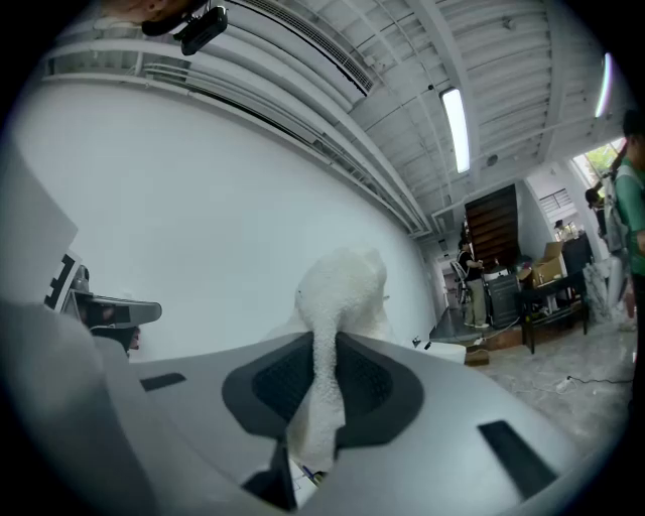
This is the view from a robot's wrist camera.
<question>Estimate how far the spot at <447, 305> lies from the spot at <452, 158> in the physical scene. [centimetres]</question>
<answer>Approx. 444.3 cm.</answer>
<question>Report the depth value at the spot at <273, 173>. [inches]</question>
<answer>Approx. 37.1 in.</answer>
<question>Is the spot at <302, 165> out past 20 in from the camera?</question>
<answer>Yep.</answer>
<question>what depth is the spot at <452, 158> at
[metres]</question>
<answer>Approx. 1.526 m.</answer>
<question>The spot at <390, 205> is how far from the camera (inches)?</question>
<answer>Approx. 84.5 in.</answer>
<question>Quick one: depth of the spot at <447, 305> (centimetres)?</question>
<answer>Approx. 402.0 cm.</answer>
